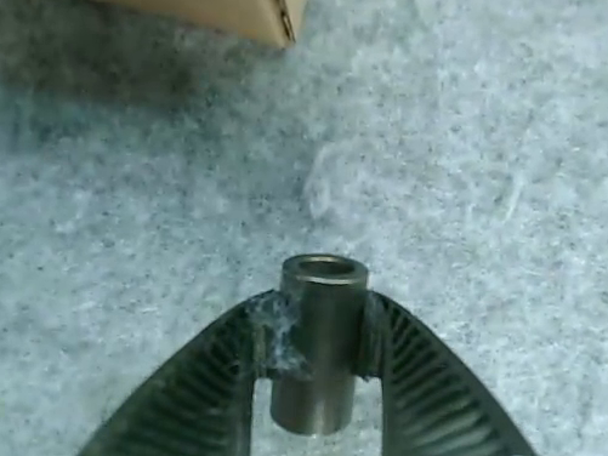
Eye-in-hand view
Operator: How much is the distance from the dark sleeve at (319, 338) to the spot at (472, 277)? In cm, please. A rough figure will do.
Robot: 6 centimetres
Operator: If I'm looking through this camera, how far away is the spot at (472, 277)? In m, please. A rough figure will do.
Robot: 0.15 metres
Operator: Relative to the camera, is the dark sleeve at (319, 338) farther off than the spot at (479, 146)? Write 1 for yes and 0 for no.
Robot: 0
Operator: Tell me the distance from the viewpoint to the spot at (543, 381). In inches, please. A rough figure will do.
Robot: 6 inches
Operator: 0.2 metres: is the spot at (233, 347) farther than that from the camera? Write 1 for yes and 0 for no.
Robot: 0
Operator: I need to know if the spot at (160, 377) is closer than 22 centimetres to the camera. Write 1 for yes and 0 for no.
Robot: 1
